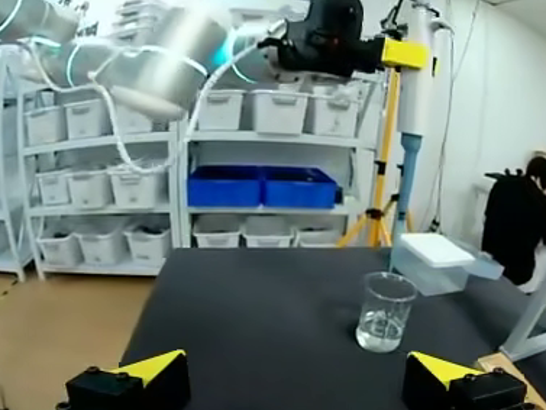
Measured from the camera, the closer of pixel [288, 284] and pixel [83, 155] is pixel [288, 284].
Pixel [275, 112] has a depth from the camera of 1.58 metres.
The camera's distance to pixel [414, 183] is greater than its distance to pixel [351, 388] by 2.08 metres.
The depth of pixel [445, 123] is 2.23 metres.
In camera coordinates, pixel [36, 205] has a depth of 1.76 metres.
